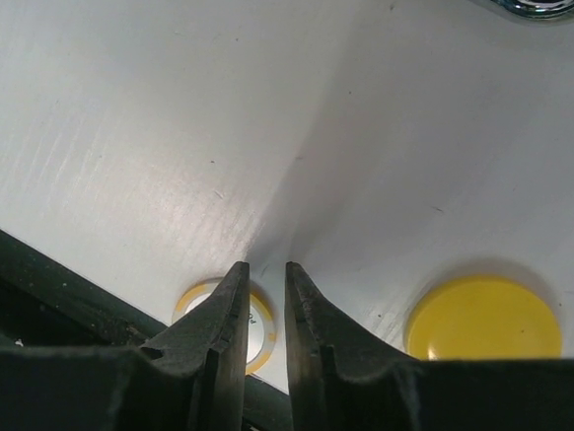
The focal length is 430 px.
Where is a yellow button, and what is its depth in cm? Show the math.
Position in the image: (481, 319)
Edge pixels: (409, 318), (554, 316)
Apparent size = sqrt((554 - 409)^2 + (318 - 316)^2) = 145 px
Physical size ≈ 4.6 cm
Depth = focal length * physical size / apparent size = 430 * 4.6 / 145 = 13.6 cm
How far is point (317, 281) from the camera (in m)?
0.15
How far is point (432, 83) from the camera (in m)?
0.13
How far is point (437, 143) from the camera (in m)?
0.13
